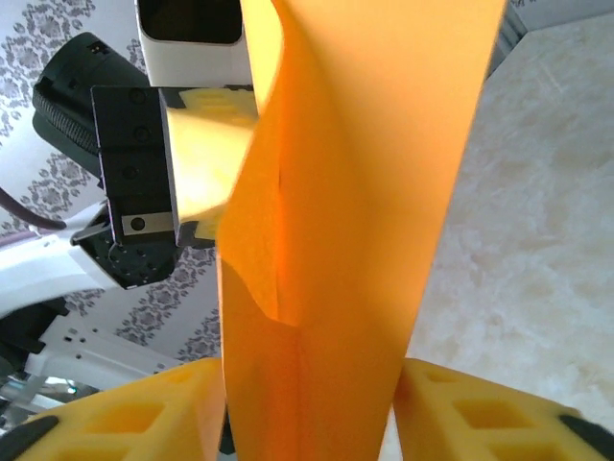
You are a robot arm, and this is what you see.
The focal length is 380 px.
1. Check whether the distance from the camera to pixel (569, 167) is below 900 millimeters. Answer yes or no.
Yes.
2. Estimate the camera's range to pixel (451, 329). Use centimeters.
About 42.8 centimeters.
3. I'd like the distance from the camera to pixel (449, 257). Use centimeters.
About 49.9 centimeters.
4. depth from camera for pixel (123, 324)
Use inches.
About 30.1 inches.
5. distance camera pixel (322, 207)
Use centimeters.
About 7.5 centimeters.
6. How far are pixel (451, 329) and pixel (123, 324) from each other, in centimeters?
About 64.1 centimeters.
